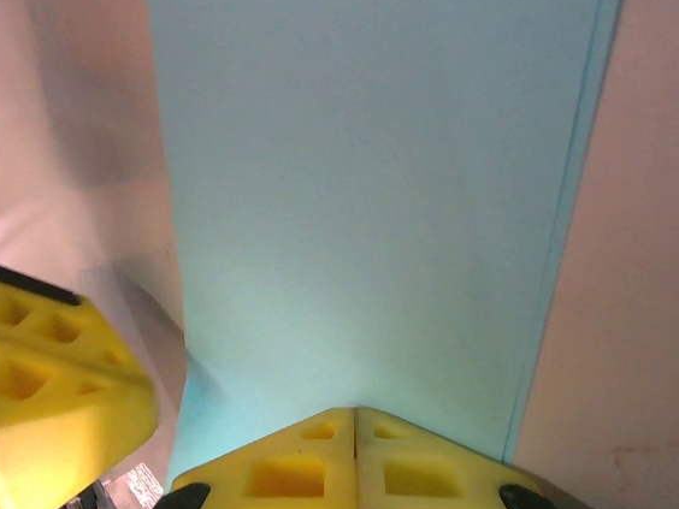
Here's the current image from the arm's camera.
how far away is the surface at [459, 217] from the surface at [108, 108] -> 123 mm.
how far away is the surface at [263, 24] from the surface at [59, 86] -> 124 mm.
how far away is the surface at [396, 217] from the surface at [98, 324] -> 96 mm.
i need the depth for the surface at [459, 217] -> 65 mm.
